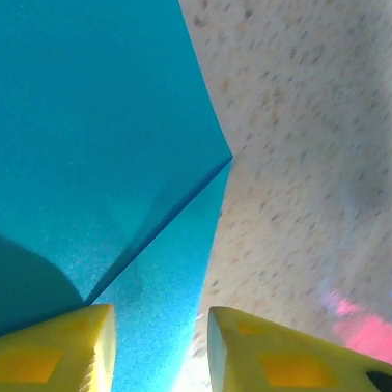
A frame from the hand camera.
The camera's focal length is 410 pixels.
The paper @ (x=10, y=87) — left of the gripper or not? Write 1 for yes and 0 for no. 1
For this image, determine the depth of the paper @ (x=10, y=87). In centimeters, please. A rough figure will do. 7 cm
